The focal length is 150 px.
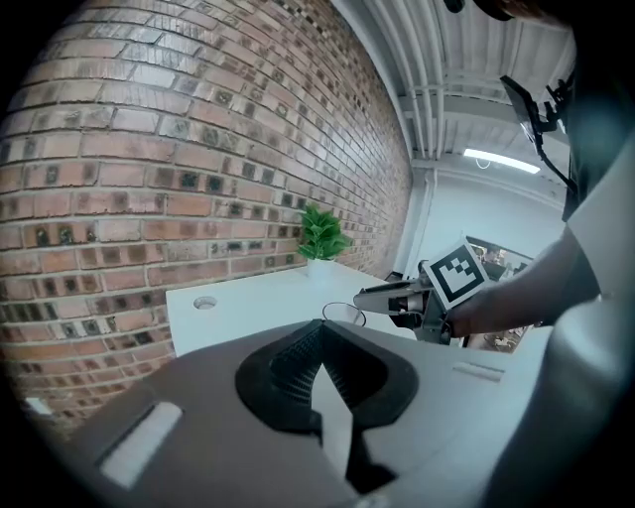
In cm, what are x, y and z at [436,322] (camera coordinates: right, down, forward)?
(14.6, 9.3, 14.9)

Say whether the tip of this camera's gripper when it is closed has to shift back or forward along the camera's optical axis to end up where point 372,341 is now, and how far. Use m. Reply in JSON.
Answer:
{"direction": "back", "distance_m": 0.035}

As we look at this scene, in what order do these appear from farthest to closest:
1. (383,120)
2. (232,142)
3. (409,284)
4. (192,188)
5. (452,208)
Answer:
(452,208) > (383,120) > (232,142) > (192,188) > (409,284)

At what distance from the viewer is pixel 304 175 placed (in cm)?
56.1

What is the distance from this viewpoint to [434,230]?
2.732 m

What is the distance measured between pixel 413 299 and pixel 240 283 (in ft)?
1.525

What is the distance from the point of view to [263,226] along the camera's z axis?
1.611 ft

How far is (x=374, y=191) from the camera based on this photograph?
1.184 meters

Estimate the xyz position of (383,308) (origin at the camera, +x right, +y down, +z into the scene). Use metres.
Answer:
(0.096, 0.089, 0.208)

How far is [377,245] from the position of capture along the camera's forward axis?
65.36 inches

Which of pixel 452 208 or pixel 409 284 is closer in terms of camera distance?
pixel 409 284

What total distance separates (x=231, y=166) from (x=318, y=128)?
0.418 meters

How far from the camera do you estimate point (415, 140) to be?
2153 millimetres

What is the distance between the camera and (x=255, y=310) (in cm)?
34.3

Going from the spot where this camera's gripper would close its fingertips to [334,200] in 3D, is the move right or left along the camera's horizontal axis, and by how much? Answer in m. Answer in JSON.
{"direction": "right", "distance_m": 0.072}

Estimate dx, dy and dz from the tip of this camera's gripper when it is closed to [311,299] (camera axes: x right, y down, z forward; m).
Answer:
(-0.035, 0.102, 0.340)

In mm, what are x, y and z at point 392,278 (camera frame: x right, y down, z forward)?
(1601, 648, 3090)

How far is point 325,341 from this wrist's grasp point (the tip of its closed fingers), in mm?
19

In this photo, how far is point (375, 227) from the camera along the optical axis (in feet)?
4.709

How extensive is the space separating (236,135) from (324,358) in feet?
1.684

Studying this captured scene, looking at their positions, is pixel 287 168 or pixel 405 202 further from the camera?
pixel 405 202

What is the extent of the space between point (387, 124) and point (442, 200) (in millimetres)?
2449

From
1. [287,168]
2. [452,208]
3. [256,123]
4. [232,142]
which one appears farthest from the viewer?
[452,208]

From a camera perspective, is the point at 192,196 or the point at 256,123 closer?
the point at 192,196

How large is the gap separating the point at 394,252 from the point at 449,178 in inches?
81.43

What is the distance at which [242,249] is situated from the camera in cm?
45.0

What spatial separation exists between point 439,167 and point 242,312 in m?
3.383
